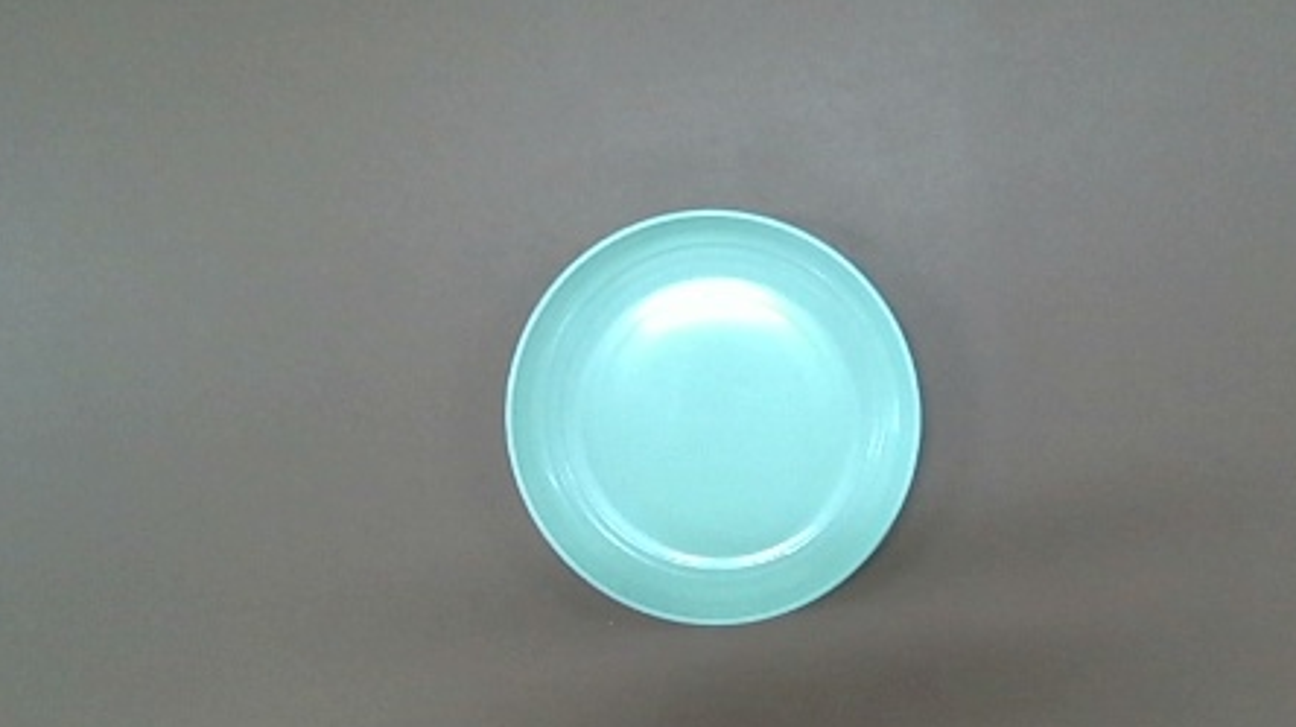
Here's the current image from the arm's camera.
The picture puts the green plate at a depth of 0.55 m.
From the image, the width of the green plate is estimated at 0.20 m.
